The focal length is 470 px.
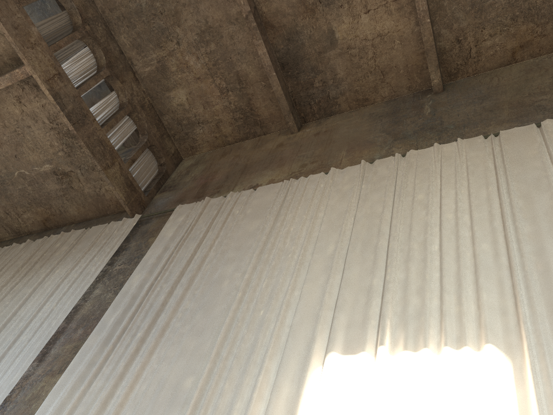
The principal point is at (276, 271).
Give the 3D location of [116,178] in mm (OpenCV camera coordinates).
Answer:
(-3479, -2022, 10313)

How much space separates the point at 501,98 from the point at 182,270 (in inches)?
251

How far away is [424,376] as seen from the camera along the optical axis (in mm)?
4542

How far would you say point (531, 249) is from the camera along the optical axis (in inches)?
208

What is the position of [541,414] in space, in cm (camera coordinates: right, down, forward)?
(212, 114, 380)

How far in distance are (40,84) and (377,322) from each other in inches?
306

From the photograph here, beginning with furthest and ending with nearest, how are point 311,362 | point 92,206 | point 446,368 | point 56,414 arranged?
point 92,206, point 56,414, point 311,362, point 446,368

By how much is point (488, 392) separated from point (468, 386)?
0.58ft

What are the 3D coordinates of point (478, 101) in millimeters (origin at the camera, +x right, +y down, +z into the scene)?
(3689, -3096, 8656)

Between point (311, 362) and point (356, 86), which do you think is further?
point (356, 86)

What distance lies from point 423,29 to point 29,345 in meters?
9.05

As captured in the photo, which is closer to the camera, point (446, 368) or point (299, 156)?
point (446, 368)

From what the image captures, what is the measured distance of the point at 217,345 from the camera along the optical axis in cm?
603

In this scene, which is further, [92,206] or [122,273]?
[92,206]

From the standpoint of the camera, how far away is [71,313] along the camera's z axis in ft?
28.3

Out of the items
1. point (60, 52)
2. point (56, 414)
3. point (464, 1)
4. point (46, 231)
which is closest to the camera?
point (56, 414)

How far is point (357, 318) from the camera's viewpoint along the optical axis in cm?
550

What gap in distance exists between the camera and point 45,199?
11819 millimetres

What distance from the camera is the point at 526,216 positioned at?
568cm

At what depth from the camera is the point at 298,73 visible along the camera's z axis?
1040 centimetres

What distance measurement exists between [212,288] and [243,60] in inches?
235

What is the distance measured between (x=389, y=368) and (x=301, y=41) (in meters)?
7.74

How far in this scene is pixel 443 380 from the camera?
4.45m
